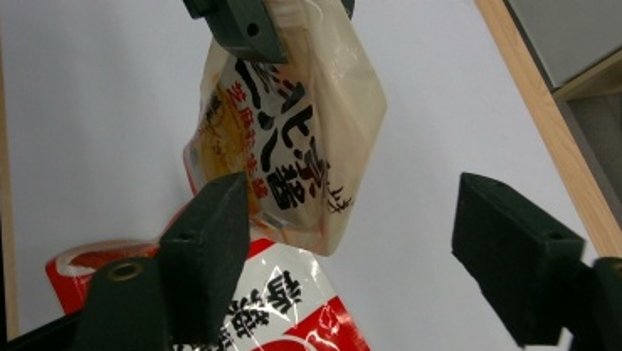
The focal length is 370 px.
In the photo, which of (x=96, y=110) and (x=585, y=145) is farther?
(x=585, y=145)

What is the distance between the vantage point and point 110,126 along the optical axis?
0.272 meters

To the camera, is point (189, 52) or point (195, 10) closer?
point (195, 10)

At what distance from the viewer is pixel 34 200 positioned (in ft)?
0.791

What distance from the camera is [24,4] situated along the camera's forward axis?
28.6 centimetres

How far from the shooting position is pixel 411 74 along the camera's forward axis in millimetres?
386

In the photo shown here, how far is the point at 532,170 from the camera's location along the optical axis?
0.390 m

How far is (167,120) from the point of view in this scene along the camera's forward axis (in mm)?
287

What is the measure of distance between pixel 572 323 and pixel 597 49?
152.4 centimetres

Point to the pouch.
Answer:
[303, 131]

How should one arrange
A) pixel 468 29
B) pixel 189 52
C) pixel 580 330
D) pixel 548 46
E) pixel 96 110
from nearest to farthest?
pixel 580 330 → pixel 96 110 → pixel 189 52 → pixel 468 29 → pixel 548 46

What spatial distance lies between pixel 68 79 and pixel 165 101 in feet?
0.226

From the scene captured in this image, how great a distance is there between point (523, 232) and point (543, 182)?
38.2cm

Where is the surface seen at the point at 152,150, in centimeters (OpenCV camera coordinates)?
(-11.8, -1.9, 27.5)

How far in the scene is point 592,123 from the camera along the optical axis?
144.1 cm

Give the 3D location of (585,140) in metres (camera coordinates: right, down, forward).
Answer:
(1.079, -0.139, 1.389)

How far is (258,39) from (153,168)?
0.210 m

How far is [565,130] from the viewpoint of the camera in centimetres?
46.1
